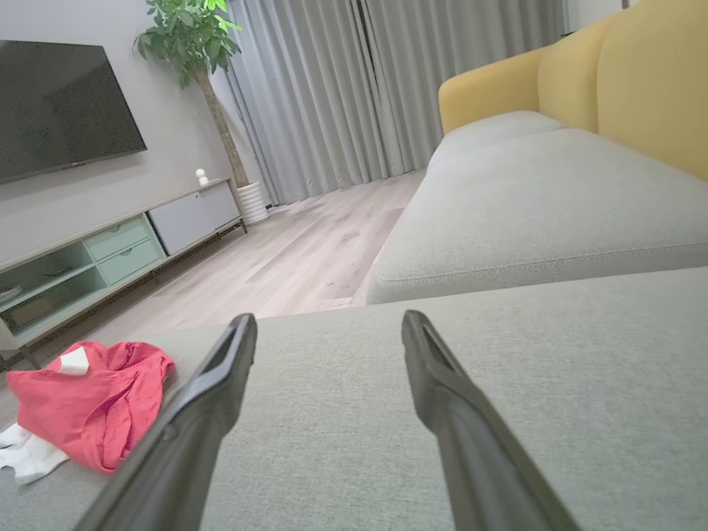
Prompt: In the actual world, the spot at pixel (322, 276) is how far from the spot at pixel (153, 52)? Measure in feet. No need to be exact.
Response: About 9 feet, straight-line.

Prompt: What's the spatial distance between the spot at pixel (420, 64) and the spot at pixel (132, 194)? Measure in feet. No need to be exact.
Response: Straight line: 8 feet.

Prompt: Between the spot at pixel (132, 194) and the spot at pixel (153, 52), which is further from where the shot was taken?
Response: The more distant is the spot at pixel (153, 52).

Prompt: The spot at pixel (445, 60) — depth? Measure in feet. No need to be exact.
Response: Depth: 11 feet.

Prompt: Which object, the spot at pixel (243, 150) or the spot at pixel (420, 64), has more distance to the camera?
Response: the spot at pixel (243, 150)

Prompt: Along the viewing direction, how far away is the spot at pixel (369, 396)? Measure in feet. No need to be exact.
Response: Approximately 1 foot.

